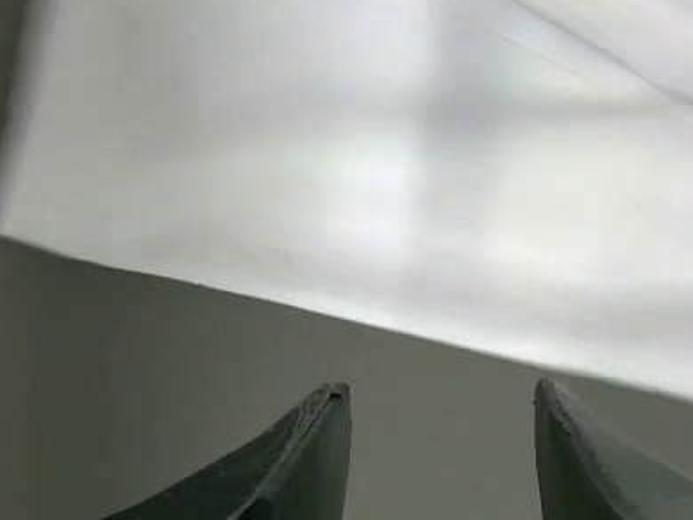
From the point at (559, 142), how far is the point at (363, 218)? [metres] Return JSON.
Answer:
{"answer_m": 0.068}
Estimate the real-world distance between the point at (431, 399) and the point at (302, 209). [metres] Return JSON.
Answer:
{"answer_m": 0.085}
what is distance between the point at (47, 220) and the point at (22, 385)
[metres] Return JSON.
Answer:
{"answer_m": 0.056}
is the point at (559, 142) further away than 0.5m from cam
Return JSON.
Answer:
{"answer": false}
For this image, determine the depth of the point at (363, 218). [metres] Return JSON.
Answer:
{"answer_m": 0.225}
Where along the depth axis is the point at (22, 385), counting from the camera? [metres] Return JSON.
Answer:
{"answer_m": 0.234}
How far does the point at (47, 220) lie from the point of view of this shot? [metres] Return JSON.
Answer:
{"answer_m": 0.217}
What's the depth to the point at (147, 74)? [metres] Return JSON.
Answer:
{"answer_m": 0.206}
